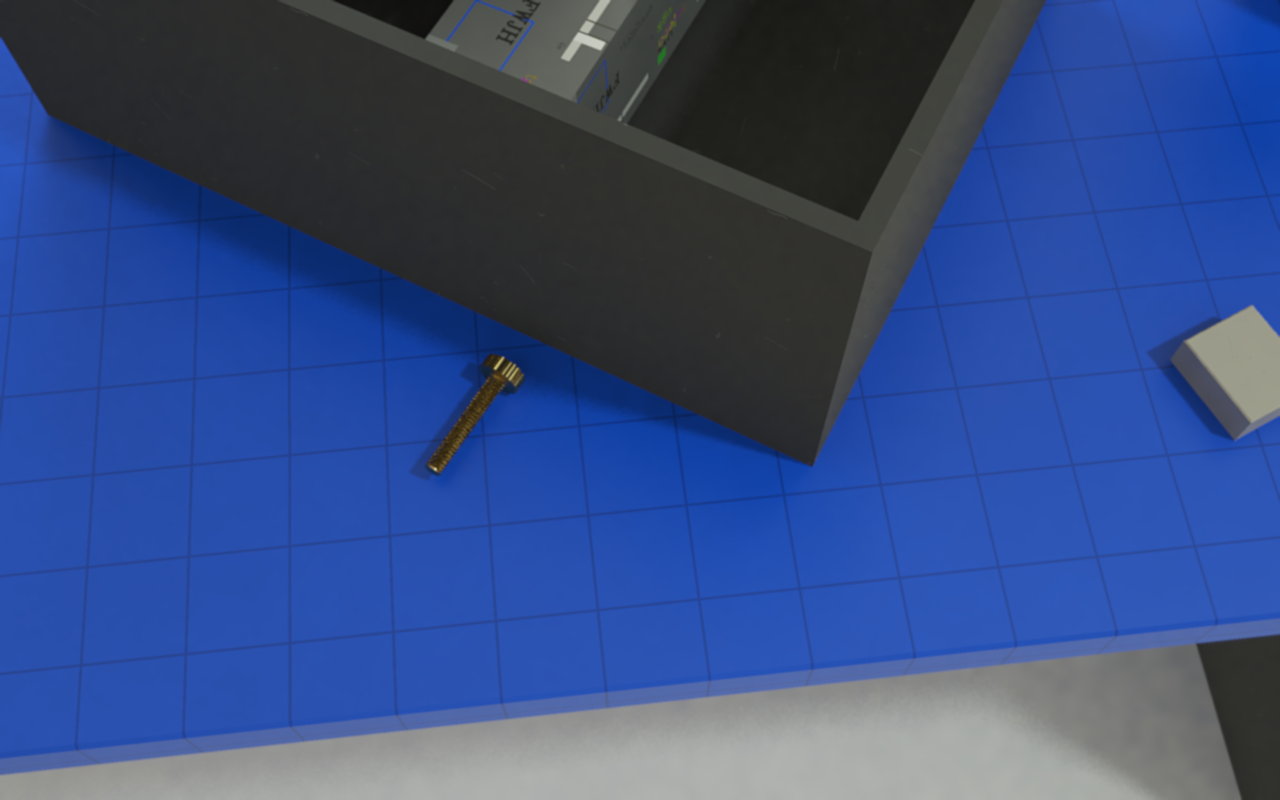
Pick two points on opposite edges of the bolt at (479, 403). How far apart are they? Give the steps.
True size ≈ 5.7 cm
Edges: (431, 472), (510, 362)
Size in the image = √((510 - 431)² + (472 - 362)²) = 135 px
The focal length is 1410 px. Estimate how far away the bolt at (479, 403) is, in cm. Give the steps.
Depth = focal length × true size / size in the image = 1410 × 5.7 / 135 = 59.5 cm
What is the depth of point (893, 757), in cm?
142.2
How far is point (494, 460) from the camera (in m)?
0.594
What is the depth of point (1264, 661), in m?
1.326
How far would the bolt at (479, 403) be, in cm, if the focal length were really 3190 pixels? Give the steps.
Depth = focal length × true size / size in the image = 3190 × 5.7 / 135 = 134.7 cm
